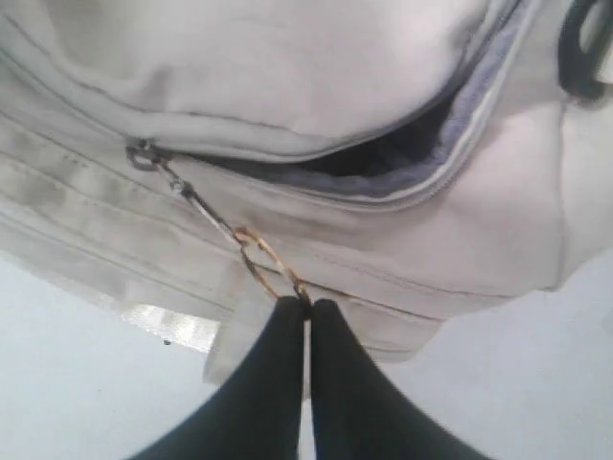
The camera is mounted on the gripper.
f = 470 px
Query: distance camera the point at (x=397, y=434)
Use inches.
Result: Somewhere near 2.6 inches.
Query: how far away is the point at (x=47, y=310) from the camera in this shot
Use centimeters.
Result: Roughly 25.6 centimeters from the viewpoint.
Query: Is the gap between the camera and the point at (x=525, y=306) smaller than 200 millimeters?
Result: No.
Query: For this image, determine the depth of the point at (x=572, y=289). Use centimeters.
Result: Maybe 33.0 centimeters.
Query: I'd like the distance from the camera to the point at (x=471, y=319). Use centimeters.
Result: About 31.7 centimeters from the camera.
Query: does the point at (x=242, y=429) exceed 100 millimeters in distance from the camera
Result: No.
